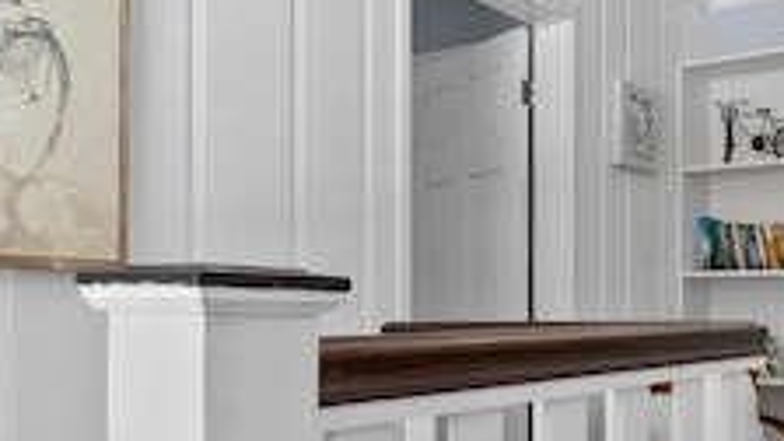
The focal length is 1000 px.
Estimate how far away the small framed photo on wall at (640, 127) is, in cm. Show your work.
Edge pixels: (638, 83), (636, 173)
True size ≈ 33.1 cm
Size in pixels = √((638 - 636)² + (173 - 83)²) = 90 px
Distance from the camera = focal length × true size / size in pixels = 1000 × 33.1 / 90 = 367.8 cm
